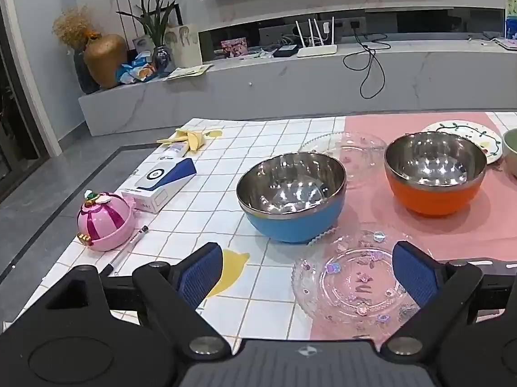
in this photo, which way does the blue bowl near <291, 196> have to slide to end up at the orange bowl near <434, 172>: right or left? right
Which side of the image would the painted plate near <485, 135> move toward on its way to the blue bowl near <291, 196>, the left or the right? left
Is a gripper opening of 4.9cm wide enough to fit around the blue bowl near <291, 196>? nope
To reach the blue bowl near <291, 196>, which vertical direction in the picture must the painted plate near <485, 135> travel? down
